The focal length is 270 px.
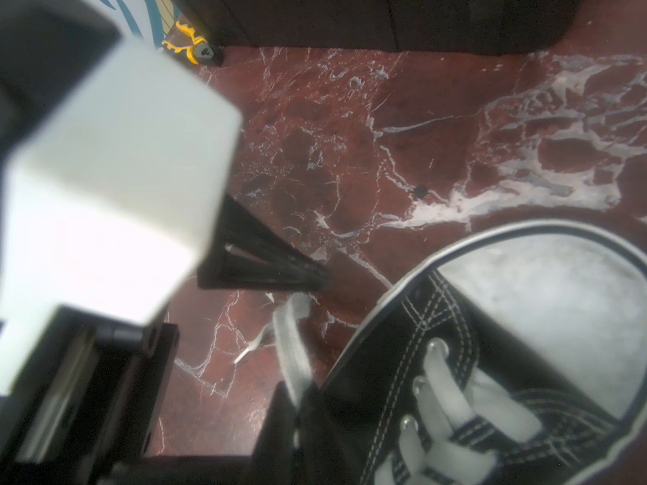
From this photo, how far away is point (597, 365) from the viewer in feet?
0.335

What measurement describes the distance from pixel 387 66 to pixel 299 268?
18.6 centimetres

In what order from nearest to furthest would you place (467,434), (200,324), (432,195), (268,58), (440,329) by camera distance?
(467,434) → (440,329) → (432,195) → (200,324) → (268,58)

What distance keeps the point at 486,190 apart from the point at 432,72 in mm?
98

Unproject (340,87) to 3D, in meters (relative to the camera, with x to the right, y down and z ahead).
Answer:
(0.014, -0.129, 0.245)

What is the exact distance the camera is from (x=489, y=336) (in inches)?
4.61

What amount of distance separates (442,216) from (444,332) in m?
0.075

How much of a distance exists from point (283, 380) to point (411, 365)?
0.070 meters

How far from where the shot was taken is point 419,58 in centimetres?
22.0

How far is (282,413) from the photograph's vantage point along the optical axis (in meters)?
0.076

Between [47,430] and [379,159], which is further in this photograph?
[379,159]

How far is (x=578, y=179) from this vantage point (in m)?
0.157

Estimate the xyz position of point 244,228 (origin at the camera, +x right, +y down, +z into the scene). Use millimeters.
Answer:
(-36, -6, 121)

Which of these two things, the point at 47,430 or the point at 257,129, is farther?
the point at 257,129

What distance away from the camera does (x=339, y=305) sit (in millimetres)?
185

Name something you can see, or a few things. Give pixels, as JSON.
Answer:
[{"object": "flat white lace", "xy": [291, 335]}]

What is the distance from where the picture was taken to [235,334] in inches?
8.30

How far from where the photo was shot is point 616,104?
0.528ft
